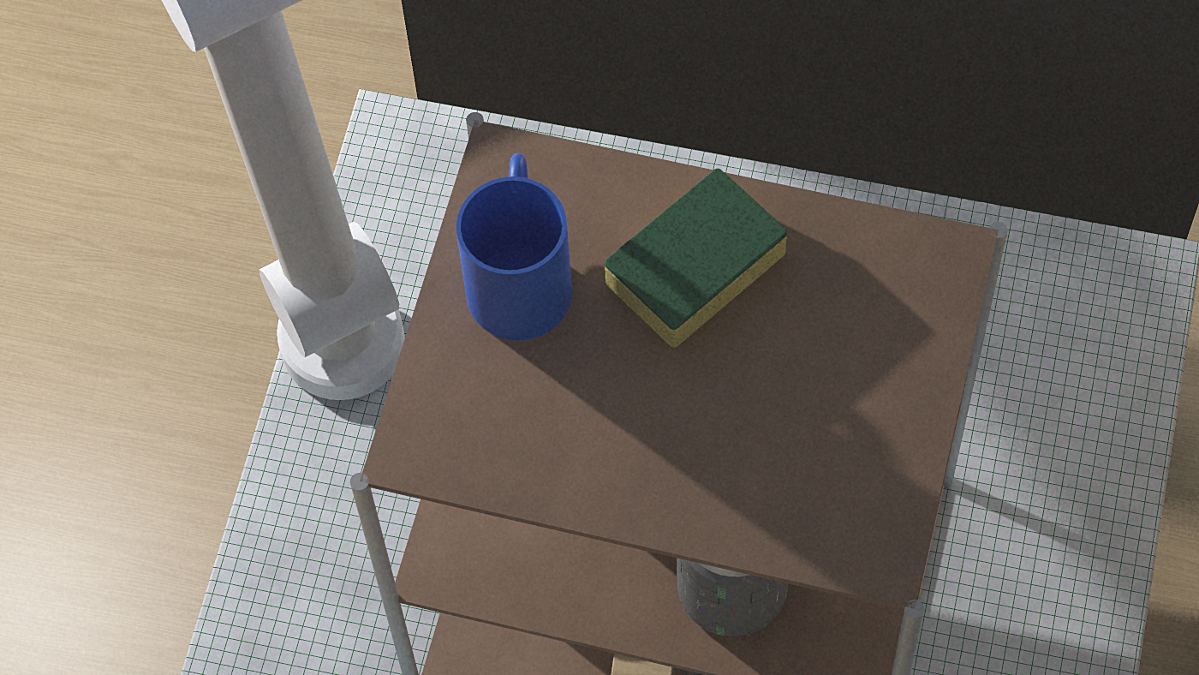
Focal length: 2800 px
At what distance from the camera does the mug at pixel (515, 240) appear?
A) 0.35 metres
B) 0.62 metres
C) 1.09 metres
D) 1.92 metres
D) 1.92 metres
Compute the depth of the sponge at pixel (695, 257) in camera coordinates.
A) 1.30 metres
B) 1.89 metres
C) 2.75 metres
B) 1.89 metres
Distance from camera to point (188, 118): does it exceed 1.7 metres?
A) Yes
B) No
A) Yes
